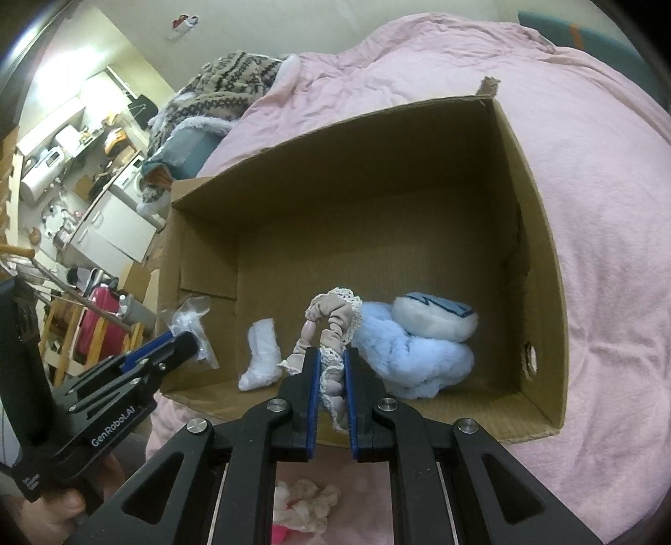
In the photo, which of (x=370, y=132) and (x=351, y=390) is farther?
(x=370, y=132)

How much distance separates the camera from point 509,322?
162mm

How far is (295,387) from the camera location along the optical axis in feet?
0.297

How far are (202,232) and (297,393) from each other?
0.732 ft

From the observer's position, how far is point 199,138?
49.8 centimetres

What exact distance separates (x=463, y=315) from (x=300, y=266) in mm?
160

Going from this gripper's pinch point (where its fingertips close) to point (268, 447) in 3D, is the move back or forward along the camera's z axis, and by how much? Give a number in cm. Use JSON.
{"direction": "back", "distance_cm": 7.0}

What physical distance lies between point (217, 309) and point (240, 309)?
29 mm

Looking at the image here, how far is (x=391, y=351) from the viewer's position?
0.478ft

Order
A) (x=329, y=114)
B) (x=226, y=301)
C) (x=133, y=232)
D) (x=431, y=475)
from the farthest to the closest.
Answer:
(x=133, y=232)
(x=329, y=114)
(x=226, y=301)
(x=431, y=475)

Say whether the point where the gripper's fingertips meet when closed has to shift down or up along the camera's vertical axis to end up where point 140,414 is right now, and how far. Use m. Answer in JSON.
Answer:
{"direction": "down", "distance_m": 0.026}

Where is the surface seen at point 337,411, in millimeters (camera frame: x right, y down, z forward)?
(2, 51, 101)

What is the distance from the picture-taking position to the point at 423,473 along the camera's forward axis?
4.7 cm

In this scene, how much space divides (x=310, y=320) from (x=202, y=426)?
90 millimetres

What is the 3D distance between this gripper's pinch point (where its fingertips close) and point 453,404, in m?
0.089

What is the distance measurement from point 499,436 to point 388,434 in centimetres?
6.7

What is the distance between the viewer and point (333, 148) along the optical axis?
0.521 ft

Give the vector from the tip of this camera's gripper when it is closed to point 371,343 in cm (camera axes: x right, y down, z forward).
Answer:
(2.1, -0.5, 2.1)

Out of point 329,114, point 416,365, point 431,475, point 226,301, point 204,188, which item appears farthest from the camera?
point 329,114

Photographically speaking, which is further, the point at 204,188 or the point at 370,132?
the point at 204,188

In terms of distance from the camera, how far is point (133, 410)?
0.088 metres

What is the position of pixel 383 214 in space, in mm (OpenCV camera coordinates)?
(46, -70, 225)

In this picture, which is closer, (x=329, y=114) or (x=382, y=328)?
(x=382, y=328)

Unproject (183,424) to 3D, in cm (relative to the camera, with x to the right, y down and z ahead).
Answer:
(-20.0, 17.7, 26.6)

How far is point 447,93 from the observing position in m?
0.395

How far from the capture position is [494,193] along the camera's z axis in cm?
15.7

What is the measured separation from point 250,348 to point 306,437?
0.620 ft
